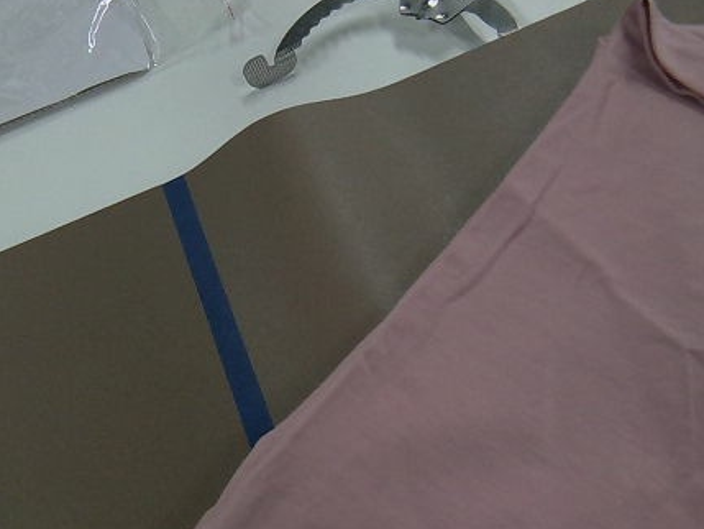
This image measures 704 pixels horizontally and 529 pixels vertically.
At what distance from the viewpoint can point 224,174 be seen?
0.316m

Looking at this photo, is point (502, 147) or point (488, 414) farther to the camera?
point (502, 147)

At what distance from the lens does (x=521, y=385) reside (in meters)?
0.249

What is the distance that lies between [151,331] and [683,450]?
18.4cm

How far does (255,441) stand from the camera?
25.4 centimetres

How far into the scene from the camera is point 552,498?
0.752 ft

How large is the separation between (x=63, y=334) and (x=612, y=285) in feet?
0.663

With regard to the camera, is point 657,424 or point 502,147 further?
point 502,147

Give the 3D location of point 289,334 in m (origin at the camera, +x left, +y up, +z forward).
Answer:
(0.022, -0.025, 0.273)

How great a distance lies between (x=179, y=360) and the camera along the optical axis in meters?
0.274

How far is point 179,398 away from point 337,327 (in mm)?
61

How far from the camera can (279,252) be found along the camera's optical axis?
0.292 metres

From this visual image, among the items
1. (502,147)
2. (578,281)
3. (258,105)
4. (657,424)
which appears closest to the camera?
(657,424)

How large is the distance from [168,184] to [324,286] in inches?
3.44

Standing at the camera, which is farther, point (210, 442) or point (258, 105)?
point (258, 105)

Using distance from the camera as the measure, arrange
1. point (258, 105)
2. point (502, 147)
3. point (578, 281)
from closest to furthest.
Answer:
point (578, 281), point (502, 147), point (258, 105)

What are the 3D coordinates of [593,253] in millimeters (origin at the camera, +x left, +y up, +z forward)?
(-84, 4, 271)

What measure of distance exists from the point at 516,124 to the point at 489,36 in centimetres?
19.0

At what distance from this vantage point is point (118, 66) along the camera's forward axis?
52.0cm

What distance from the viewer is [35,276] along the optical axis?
1.003 ft

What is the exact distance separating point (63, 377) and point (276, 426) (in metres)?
0.087

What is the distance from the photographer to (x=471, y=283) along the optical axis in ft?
0.891

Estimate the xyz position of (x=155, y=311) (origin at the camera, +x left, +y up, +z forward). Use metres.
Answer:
(0.075, -0.018, 0.288)
